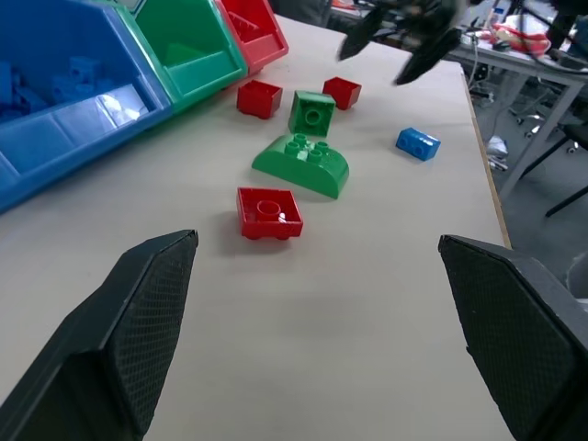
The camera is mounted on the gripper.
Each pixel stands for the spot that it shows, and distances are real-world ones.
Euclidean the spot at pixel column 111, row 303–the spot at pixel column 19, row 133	0.14 m
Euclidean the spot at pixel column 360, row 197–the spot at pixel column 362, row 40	0.23 m
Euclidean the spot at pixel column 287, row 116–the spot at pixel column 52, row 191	0.21 m
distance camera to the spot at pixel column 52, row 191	0.20 m
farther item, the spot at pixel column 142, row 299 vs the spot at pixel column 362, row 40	the spot at pixel column 362, row 40
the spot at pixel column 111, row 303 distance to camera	0.06 m
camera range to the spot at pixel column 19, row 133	0.15 m
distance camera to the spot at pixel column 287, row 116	0.34 m
